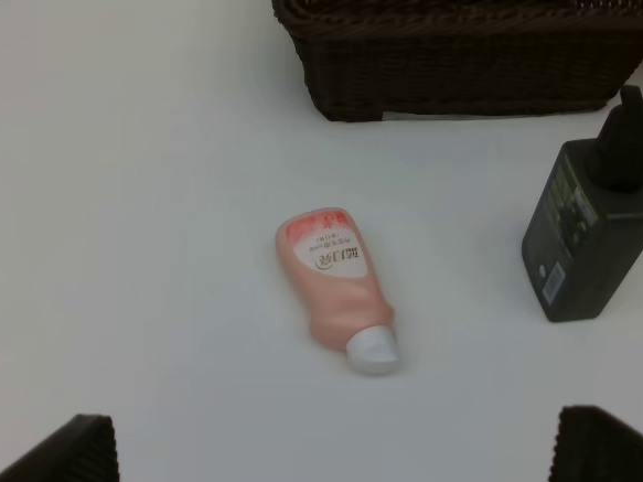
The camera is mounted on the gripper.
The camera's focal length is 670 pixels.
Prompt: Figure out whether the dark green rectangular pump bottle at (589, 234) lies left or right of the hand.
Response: Right

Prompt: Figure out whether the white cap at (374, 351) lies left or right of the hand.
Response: Right

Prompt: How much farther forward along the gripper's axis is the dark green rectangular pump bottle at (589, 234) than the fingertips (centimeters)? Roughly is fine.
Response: 23 cm

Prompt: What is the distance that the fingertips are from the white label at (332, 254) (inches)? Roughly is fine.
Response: 12 in

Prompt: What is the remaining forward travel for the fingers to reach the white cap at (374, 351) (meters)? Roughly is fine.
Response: 0.23 m

